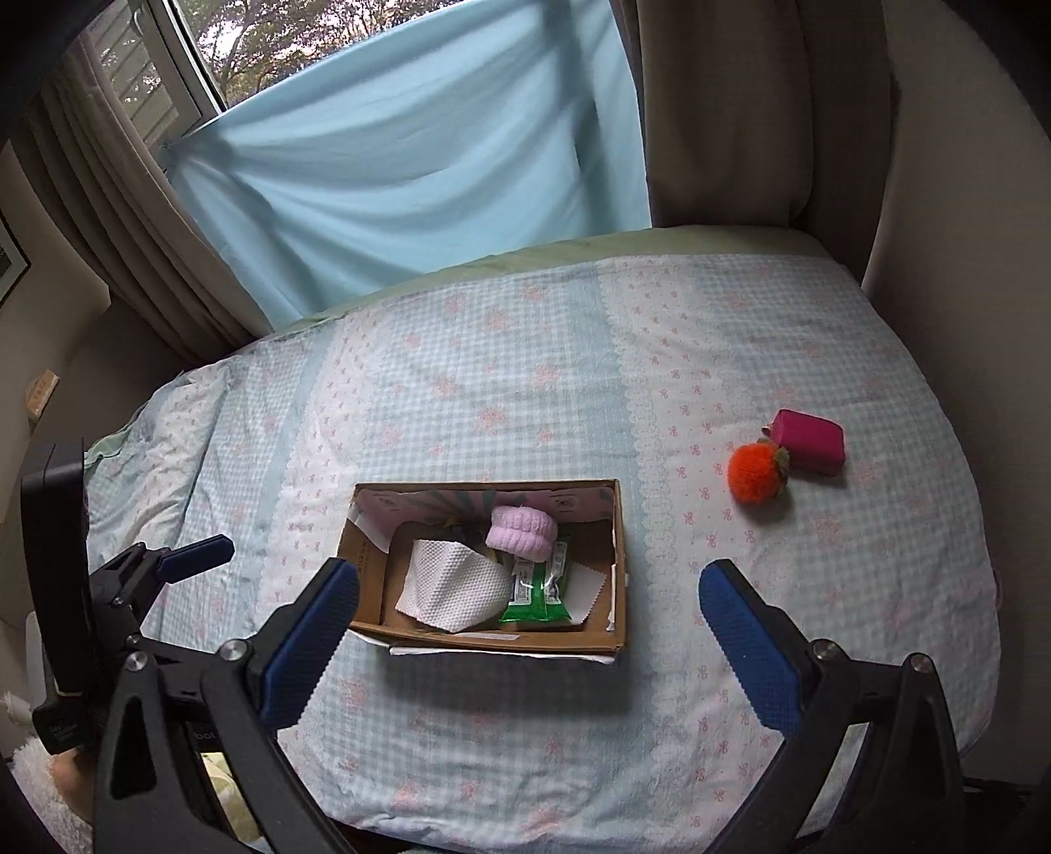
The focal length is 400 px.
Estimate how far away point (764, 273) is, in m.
0.602
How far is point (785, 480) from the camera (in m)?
0.397
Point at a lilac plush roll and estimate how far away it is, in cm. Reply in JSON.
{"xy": [523, 532], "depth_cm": 41.0}
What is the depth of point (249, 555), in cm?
58.1
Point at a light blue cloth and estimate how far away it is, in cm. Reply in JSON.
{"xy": [479, 129], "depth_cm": 72.7}
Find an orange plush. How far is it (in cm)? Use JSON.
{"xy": [757, 472], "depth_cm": 39.8}
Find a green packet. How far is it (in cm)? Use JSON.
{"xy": [538, 585], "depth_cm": 41.3}
